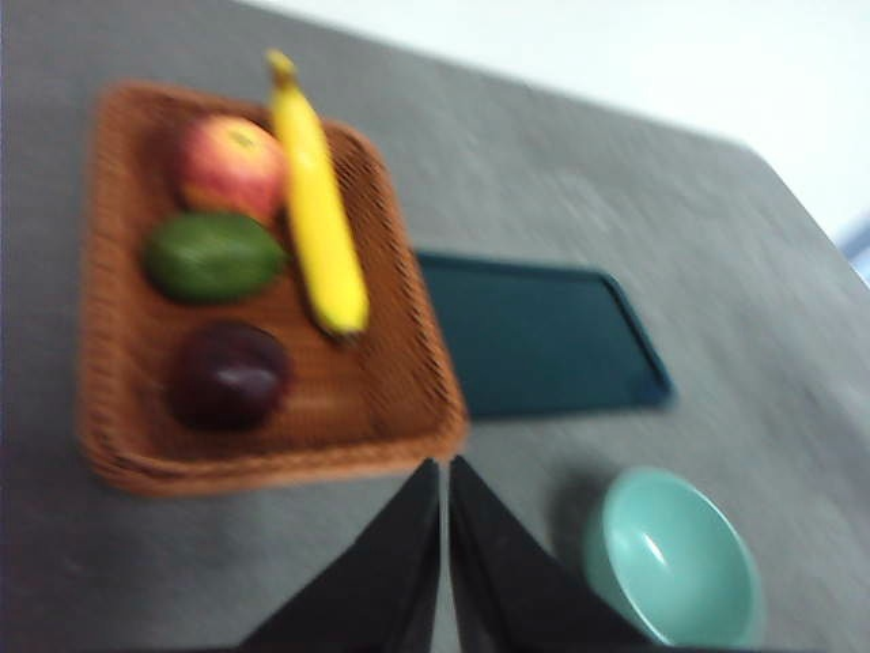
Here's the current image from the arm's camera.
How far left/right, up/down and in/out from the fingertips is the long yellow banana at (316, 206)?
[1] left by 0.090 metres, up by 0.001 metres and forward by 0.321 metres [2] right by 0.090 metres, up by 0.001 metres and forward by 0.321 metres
1
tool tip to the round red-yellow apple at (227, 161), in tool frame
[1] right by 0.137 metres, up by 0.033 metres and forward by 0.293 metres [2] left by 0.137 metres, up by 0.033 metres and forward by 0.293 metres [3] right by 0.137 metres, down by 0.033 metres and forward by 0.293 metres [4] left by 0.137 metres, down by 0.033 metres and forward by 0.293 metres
2
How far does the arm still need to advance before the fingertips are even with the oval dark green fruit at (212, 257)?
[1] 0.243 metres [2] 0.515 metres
1
